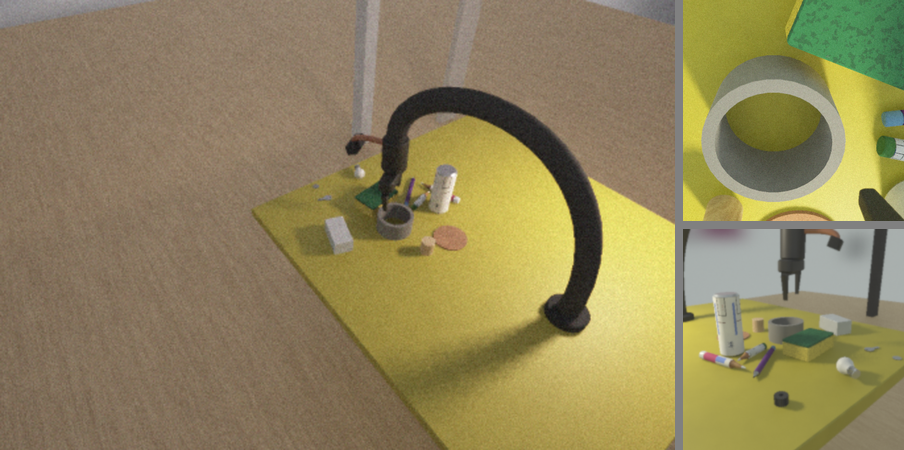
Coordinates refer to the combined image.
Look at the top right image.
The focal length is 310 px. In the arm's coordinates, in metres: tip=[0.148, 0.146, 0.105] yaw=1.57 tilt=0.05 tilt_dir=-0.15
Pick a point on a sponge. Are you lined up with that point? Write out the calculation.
Sponge: pixel (882, 16)
Where the gripper would land: (761, 95)
Offset right in the image ≈ 0.074 m
Offset up in the image ≈ 0.067 m
Image right, in the arm's axes = (cos(yaw), sin(yaw)) = (cos(1.57), sin(1.57)) = (0.001, 1.000)
Image up, in the arm's axes = (-sin(yaw), cos(yaw)) = (-1.000, 0.001)
Move = offset right × image right + offset up × image up = 0.074 × (0.001, 1.000) + 0.067 × (-1.000, 0.001) = (-0.067, 0.074) m
Goal = tip + move = (0.148, 0.146) + (-0.067, 0.074) = (0.081, 0.220) m
Length of the move = √((-0.067)² + 0.074²) = 0.100 m
Lined up (within 0.02 m)? 0.100 ≥ 0.02, so no
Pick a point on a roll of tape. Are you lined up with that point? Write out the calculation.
Roll of tape: pixel (768, 166)
Where the gripper would land: (761, 95)
Offset right in the image ≈ 0.006 m
Offset up in the image ≈ -0.051 m
Image right, in the arm's axes = (cos(yaw), sin(yaw)) = (cos(1.57), sin(1.57)) = (0.001, 1.000)
Image up, in the arm's axes = (-sin(yaw), cos(yaw)) = (-1.000, 0.001)
Move = offset right × image right + offset up × image up = 0.006 × (0.001, 1.000) + (-0.051) × (-1.000, 0.001) = (0.051, 0.006) m
Goal = tip + move = (0.148, 0.146) + (0.051, 0.006) = (0.199, 0.152) m
Length of the move = √(0.051² + 0.006²) = 0.051 m
Lined up (within 0.02 m)? 0.051 ≥ 0.02, so no
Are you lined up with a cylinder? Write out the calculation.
Cylinder: pixel (723, 212)
Where the gripper would land: (761, 95)
Offset right in the image ≈ -0.033 m
Offset up in the image ≈ -0.097 m
Image right, in the arm's axes = (cos(yaw), sin(yaw)) = (cos(1.57), sin(1.57)) = (0.001, 1.000)
Image up, in the arm's axes = (-sin(yaw), cos(yaw)) = (-1.000, 0.001)
Move = offset right × image right + offset up × image up = -0.033 × (0.001, 1.000) + (-0.097) × (-1.000, 0.001) = (0.097, -0.033) m
Goal = tip + move = (0.148, 0.146) + (0.097, -0.033) = (0.245, 0.113) m
Length of the move = √(0.097² + (-0.033)²) = 0.102 m
Lined up (within 0.02 m)? 0.102 ≥ 0.02, so no
